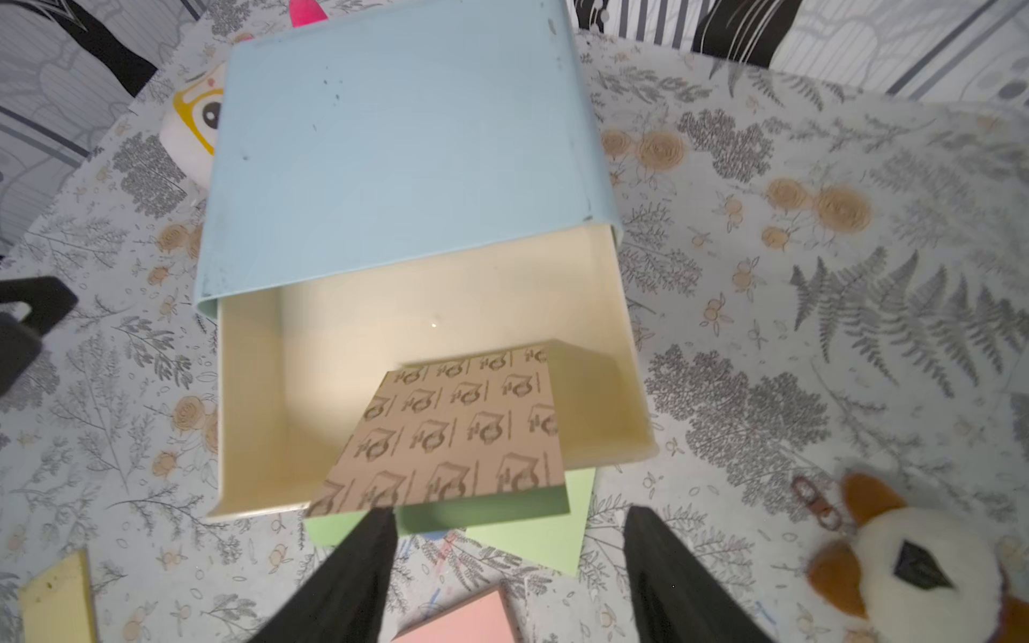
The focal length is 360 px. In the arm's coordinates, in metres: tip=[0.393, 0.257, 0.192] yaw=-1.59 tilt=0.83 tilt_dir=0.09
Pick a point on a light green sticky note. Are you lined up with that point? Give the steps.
Light green sticky note: pixel (544, 541)
Where the gripper would land if lowered vertically: (512, 527)
Offset right in the image ≈ 0.003 m
Offset up in the image ≈ -0.030 m
Image right, in the arm's axes = (cos(yaw), sin(yaw)) = (cos(-1.59), sin(-1.59)) = (-0.019, -1.000)
Image up, in the arm's axes = (-sin(yaw), cos(yaw)) = (1.000, -0.019)
Move = offset right × image right + offset up × image up = 0.003 × (-0.019, -1.000) + (-0.030) × (1.000, -0.019) = (-0.030, -0.002) m
Goal = tip + move = (0.393, 0.257) + (-0.030, -0.002) = (0.363, 0.255) m
Distance to move = √((-0.030)² + (-0.002)²) = 0.030 m
Lined up (within 0.02 m)? 0.030 ≥ 0.02, so no
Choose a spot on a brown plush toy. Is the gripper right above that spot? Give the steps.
Brown plush toy: pixel (916, 577)
Where the gripper would land if lowered vertically: (512, 527)
Offset right in the image ≈ 0.199 m
Offset up in the image ≈ -0.034 m
Image right, in the arm's axes = (cos(yaw), sin(yaw)) = (cos(-1.59), sin(-1.59)) = (-0.019, -1.000)
Image up, in the arm's axes = (-sin(yaw), cos(yaw)) = (1.000, -0.019)
Move = offset right × image right + offset up × image up = 0.199 × (-0.019, -1.000) + (-0.034) × (1.000, -0.019) = (-0.038, -0.198) m
Goal = tip + move = (0.393, 0.257) + (-0.038, -0.198) = (0.355, 0.059) m
Distance to move = √((-0.038)² + (-0.198)²) = 0.202 m
Lined up (within 0.02 m)? 0.202 ≥ 0.02, so no
